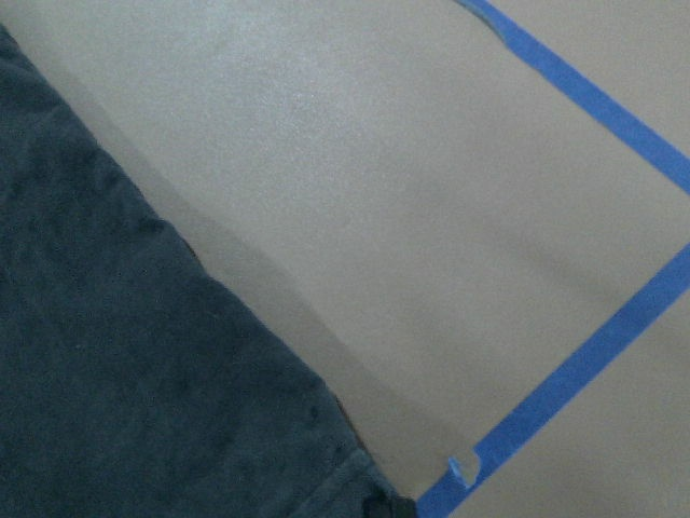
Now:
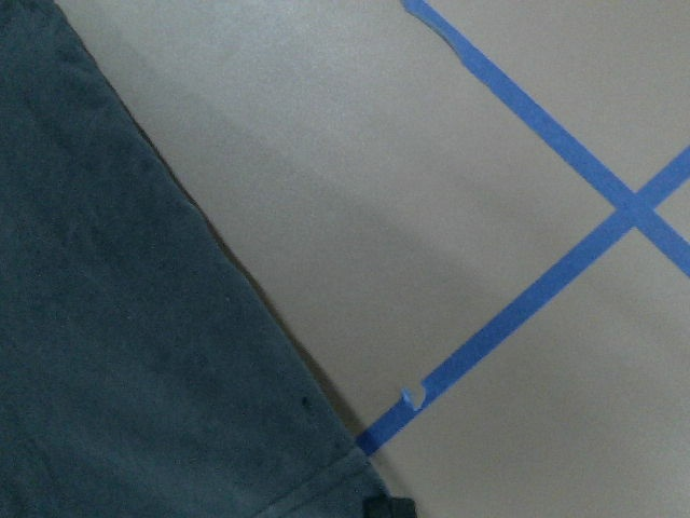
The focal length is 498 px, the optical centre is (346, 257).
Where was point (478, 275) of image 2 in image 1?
[541, 303]
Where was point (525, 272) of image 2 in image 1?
[603, 298]
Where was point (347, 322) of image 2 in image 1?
[372, 365]
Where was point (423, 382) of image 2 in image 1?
[476, 448]
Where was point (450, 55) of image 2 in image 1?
[491, 37]
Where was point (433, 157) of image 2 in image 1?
[476, 156]
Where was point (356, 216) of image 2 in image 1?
[380, 230]
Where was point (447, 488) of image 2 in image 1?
out of view
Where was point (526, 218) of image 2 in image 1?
[599, 229]
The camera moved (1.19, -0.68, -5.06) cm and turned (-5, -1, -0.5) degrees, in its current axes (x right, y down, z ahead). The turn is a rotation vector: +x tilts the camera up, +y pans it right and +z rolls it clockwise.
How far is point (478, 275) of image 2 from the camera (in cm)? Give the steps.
Same point in image 1: (541, 303)
Lens distortion: small
With the camera's turn undone = (541, 303) rotated by (5, 1, 0.5) degrees = (550, 261)
Shift in x = 550 - 478 = 72 px
Pixels from centre = 550 - 346 = 204 px
Depth = (focal length · move right - pixels from centre · move ahead) / shift = (498 · 1.19 - 204 · (-5.06)) / 72 = (592.62 - (-1032.24)) / 72 = 1624.86 / 72 = 22.6 cm
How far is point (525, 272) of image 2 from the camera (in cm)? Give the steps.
Same point in image 1: (603, 298)
Lens distortion: small
With the camera's turn undone = (603, 298) rotated by (5, 1, 0.5) degrees = (613, 257)
Shift in x = 613 - 525 = 88 px
Pixels from centre = 613 - 346 = 267 px
Depth = (focal length · move right - pixels from centre · move ahead) / shift = (498 · 1.19 - 267 · (-5.06)) / 88 = (592.62 - (-1351.02)) / 88 = 1943.64 / 88 = 22.1 cm
